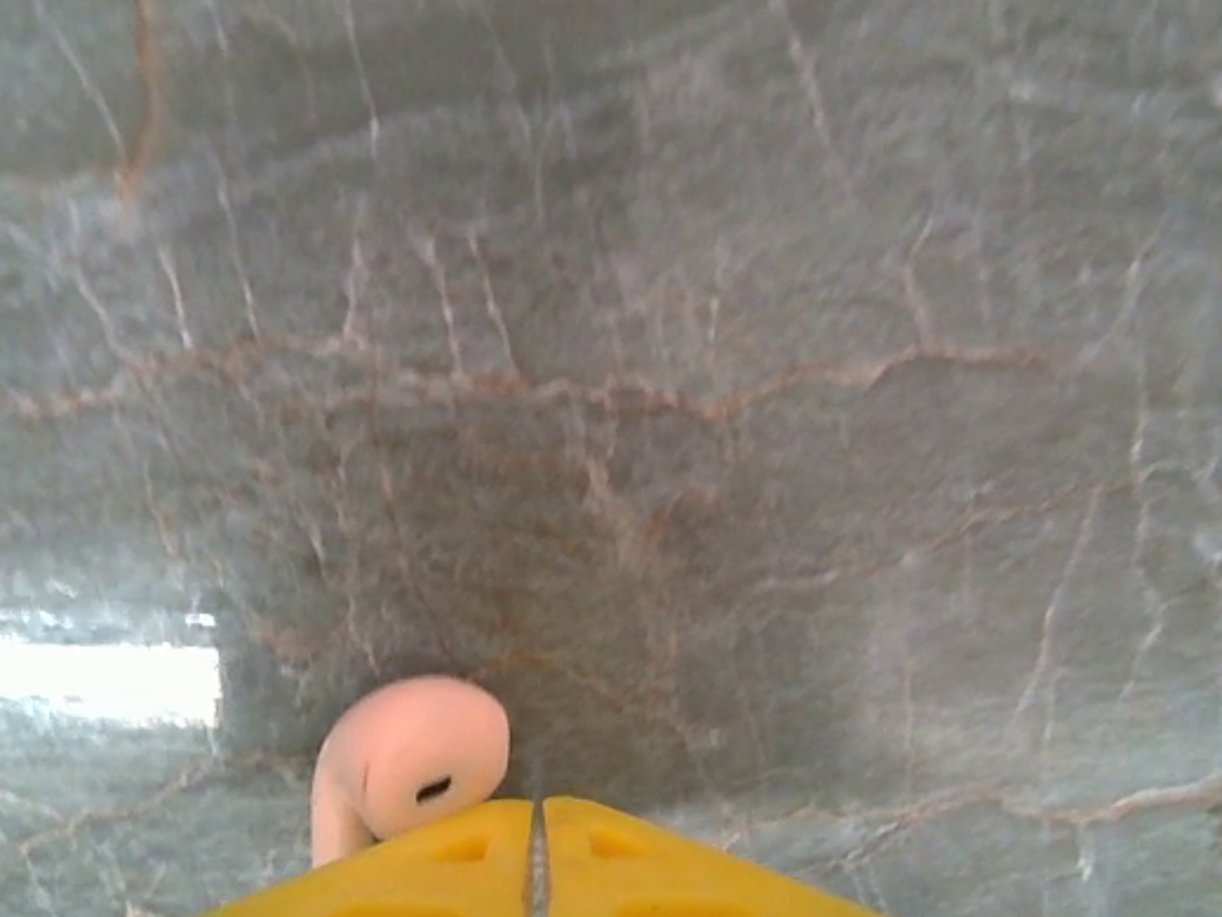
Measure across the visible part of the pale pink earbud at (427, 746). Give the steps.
True size ≈ 2.1 cm
Edge pixels: (314, 791), (506, 715)
Size in pixels = √((506 - 314)² + (791 - 715)²) = 206 px
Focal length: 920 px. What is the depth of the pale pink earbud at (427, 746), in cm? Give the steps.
Distance = focal length × true size / size in pixels = 920 × 2.1 / 206 = 9.4 cm
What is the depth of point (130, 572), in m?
0.085
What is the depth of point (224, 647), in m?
0.089
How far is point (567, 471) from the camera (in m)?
0.086
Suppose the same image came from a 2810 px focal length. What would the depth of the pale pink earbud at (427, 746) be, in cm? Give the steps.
Distance = focal length × true size / size in pixels = 2810 × 2.1 / 206 = 28.6 cm
